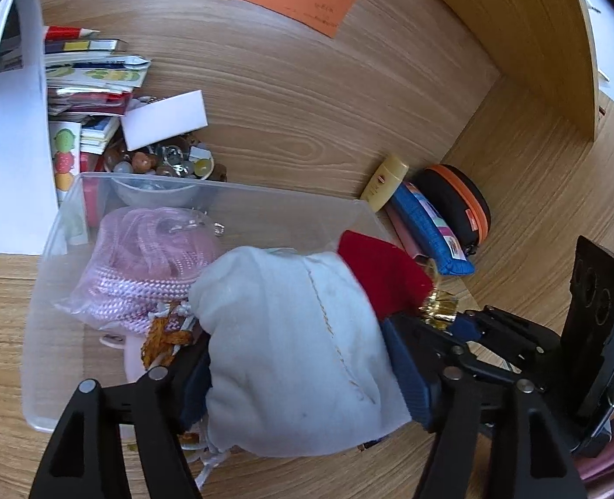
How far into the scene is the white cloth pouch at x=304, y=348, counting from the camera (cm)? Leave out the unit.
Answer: 8.9
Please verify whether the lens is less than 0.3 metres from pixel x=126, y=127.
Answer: yes
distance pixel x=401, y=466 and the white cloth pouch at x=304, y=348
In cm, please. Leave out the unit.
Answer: 18.1
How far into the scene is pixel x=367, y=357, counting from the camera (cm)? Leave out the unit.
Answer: 9.7
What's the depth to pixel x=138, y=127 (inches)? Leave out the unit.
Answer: 6.6
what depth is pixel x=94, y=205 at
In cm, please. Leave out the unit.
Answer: 15.4
